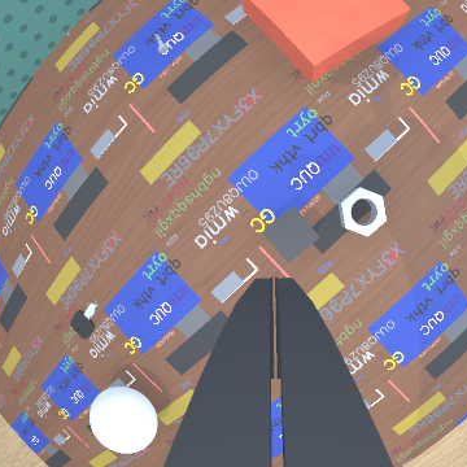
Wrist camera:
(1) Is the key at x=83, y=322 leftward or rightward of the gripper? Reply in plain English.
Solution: For the key at x=83, y=322, it's left.
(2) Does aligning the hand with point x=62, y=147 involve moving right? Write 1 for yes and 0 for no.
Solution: 0
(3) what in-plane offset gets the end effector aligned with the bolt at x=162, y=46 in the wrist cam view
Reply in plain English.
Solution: 94 millimetres left and 115 millimetres up.
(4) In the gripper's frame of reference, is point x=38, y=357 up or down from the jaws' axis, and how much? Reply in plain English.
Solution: Estimate: 179 millimetres down.
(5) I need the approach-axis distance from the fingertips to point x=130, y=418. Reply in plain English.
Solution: 26 millimetres from the fingertips.
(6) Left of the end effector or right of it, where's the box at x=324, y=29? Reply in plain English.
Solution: For the box at x=324, y=29, it's right.
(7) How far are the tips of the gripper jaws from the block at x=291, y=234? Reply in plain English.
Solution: 100 millimetres, roughly.
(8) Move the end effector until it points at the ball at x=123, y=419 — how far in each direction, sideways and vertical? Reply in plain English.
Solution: 128 millimetres left and 165 millimetres down in the gripper's own frame.
